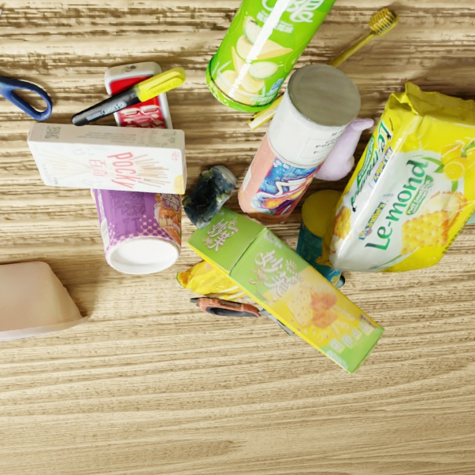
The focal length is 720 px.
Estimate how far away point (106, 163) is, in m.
0.74
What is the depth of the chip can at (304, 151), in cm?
75.4
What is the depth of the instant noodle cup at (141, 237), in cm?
82.6
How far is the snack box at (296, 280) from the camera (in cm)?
86.6
